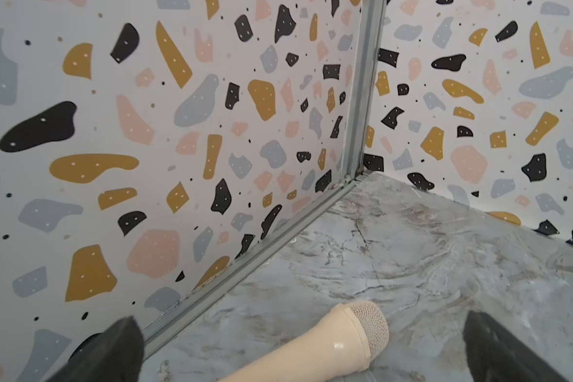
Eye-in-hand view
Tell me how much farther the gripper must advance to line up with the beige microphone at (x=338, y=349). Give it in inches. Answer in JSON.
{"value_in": 3.8}
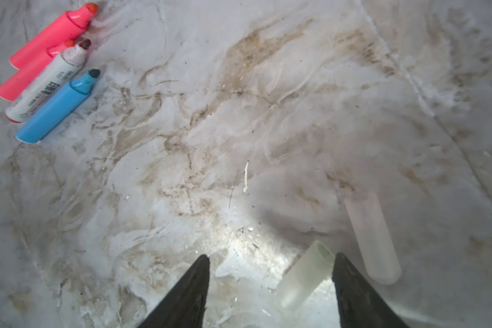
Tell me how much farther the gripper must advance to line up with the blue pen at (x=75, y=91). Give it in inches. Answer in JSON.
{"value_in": 4.0}
